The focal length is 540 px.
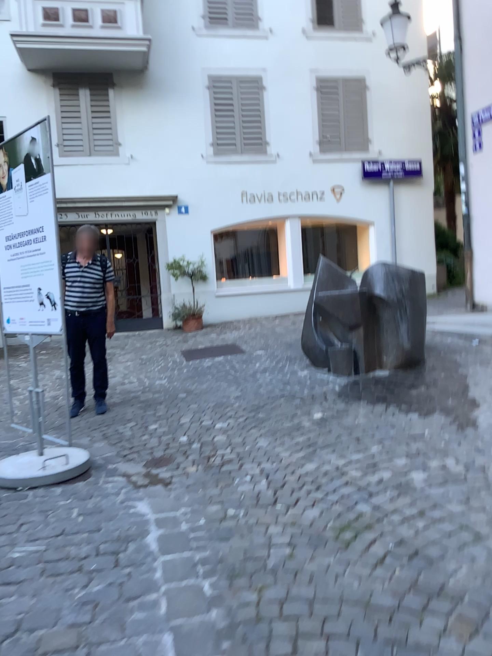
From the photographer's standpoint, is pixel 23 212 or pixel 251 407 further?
pixel 251 407

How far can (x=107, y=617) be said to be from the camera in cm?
202

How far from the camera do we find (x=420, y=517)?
8.48ft

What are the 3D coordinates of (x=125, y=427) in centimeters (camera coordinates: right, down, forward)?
(-100, 90, 457)

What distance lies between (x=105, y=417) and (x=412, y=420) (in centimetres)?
267

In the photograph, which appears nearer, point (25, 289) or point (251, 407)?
point (25, 289)

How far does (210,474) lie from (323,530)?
1.03 m

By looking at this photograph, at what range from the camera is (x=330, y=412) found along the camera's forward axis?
4297mm

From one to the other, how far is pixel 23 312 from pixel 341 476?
2.40 metres

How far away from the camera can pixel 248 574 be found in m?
2.26

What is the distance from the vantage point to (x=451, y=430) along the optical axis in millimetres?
3639

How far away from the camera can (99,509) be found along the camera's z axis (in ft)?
9.79

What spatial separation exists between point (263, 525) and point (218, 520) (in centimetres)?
26

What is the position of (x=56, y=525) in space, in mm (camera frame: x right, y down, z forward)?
(-979, 1062, 2818)

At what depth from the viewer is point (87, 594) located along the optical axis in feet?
7.15

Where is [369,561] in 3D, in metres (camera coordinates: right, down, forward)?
(0.52, 1.01, 2.27)

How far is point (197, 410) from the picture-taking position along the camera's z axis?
190 inches

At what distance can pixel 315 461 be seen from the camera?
338 cm

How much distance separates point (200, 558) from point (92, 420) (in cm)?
270

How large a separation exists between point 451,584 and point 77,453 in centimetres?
256
